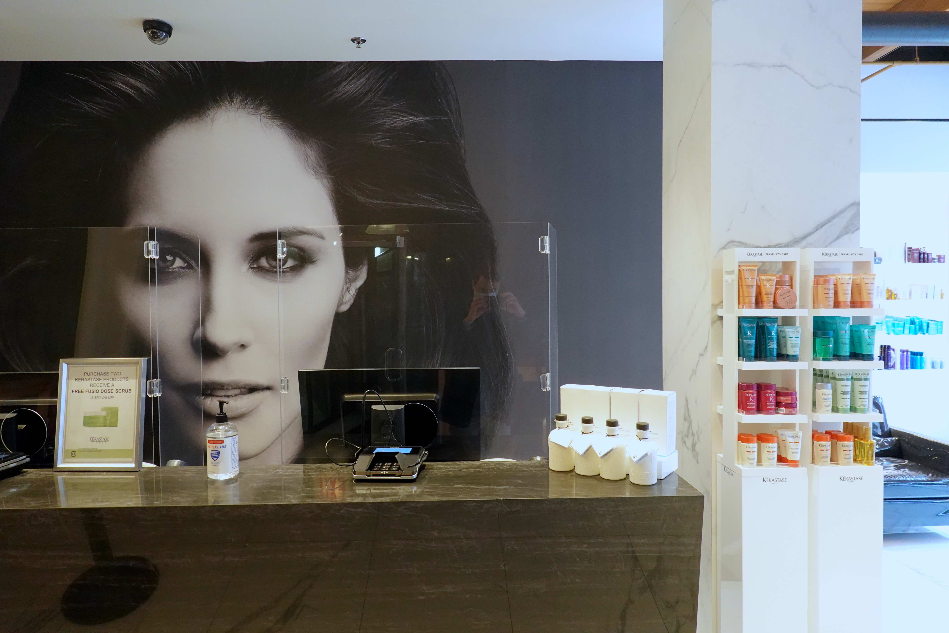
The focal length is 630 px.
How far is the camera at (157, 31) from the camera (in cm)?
289.0
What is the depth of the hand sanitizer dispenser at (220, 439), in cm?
170.0
